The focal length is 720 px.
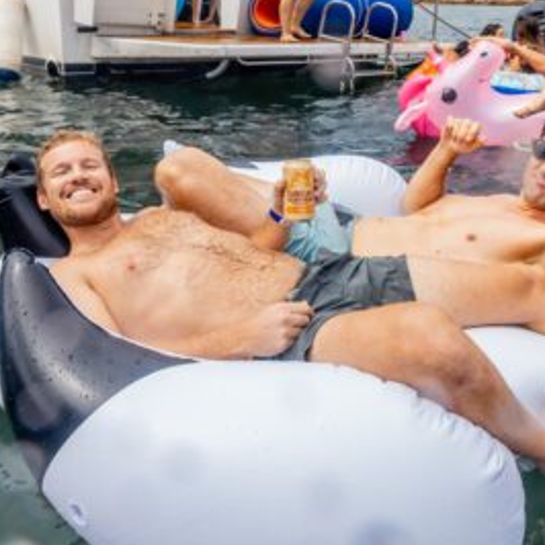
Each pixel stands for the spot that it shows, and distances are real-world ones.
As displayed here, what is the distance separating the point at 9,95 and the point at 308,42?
379 cm

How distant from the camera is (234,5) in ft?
31.7

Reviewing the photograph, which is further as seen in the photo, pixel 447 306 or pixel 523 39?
pixel 523 39

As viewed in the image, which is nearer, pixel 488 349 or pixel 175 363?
pixel 175 363

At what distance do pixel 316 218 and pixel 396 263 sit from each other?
0.68m

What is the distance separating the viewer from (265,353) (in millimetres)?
2056

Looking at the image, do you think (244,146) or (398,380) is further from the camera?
(244,146)

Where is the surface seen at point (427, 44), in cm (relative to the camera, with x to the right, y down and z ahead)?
(229, -340, 1028)

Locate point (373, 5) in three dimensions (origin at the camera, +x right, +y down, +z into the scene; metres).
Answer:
(1.50, -3.96, 10.18)

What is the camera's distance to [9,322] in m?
2.10

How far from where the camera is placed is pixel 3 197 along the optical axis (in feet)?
9.14

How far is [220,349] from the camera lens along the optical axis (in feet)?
6.93

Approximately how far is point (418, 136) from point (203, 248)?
15.1 feet

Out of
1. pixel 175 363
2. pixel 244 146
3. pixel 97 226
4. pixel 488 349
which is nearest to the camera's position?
pixel 175 363

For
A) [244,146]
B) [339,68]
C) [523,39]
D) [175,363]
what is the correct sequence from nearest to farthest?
[175,363] → [244,146] → [523,39] → [339,68]

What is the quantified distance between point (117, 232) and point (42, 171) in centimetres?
39

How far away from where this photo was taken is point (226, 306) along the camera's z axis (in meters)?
2.32

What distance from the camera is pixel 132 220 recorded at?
284 cm

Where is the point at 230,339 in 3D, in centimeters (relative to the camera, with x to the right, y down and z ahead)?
(-12, 17, 212)

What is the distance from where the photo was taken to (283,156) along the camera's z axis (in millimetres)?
5872

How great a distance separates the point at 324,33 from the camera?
1012 cm

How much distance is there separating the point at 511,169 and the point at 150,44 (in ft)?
14.0

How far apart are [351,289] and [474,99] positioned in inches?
154
